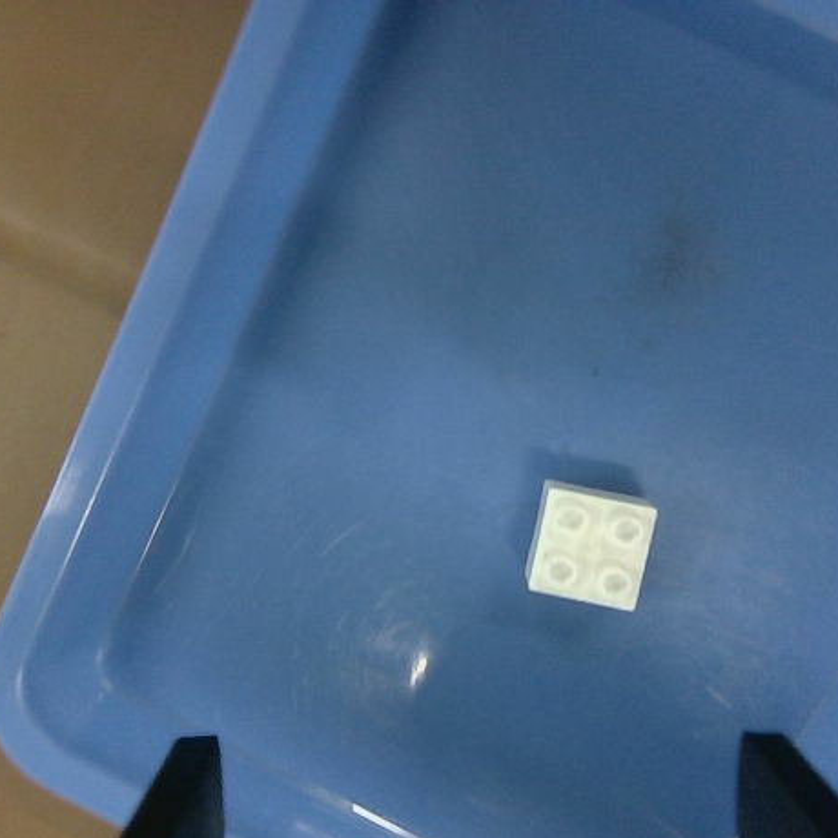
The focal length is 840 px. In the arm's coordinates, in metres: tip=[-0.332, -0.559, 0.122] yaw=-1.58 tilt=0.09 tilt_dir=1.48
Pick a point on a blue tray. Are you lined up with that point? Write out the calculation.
Blue tray: at (654, 250)
Spot straight below the gripper: (489, 578)
Gap right in the picture ≈ 0.053 m
Gap up in the picture ≈ 0.106 m
Picture right, in the arm's axes = (cos(yaw), sin(yaw)) = (cos(-1.58), sin(-1.58)) = (-0.009, -1.000)
Picture up, in the arm's axes = (-sin(yaw), cos(yaw)) = (1.000, -0.009)
Move = gap right × picture right + gap up × picture up = 0.053 × (-0.009, -1.000) + 0.106 × (1.000, -0.009) = (0.106, -0.054) m
Goal = tip + move = (-0.332, -0.559) + (0.106, -0.054) = (-0.226, -0.613) m
Distance to move = √(0.106² + (-0.054)²) = 0.119 m
Lined up (within 0.02 m)? 0.119 ≥ 0.02, so no
